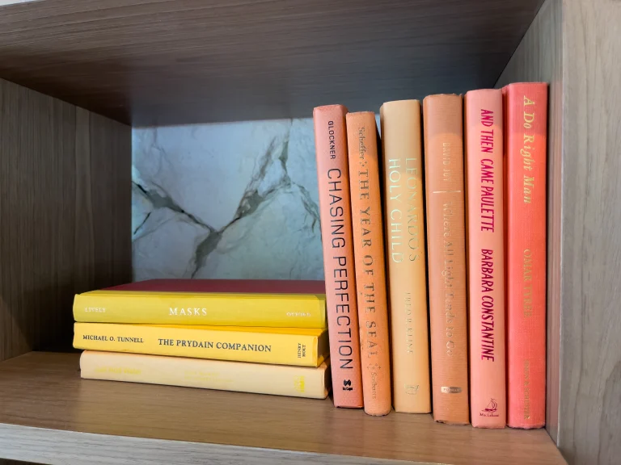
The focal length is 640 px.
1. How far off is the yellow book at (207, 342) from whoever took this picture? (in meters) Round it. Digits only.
0.51
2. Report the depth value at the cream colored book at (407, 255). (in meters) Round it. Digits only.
0.46
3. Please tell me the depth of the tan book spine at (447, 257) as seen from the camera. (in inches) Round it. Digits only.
18
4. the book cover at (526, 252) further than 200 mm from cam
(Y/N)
Y.
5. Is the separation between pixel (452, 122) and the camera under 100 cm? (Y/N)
Y.
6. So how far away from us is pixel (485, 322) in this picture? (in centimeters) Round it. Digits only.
44
